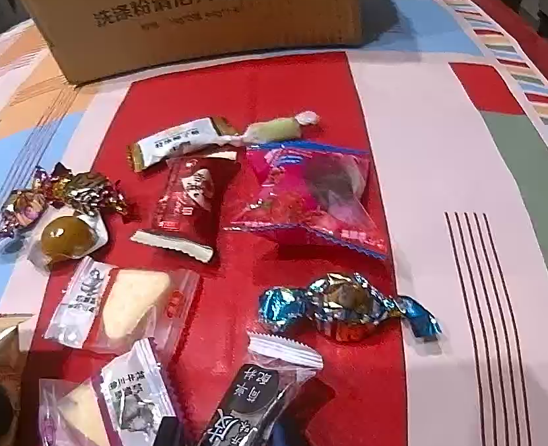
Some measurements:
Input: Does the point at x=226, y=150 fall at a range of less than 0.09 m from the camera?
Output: nope
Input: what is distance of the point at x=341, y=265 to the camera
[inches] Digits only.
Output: 6.3
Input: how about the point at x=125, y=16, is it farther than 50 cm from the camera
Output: nope
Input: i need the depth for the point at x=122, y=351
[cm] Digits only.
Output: 13.9
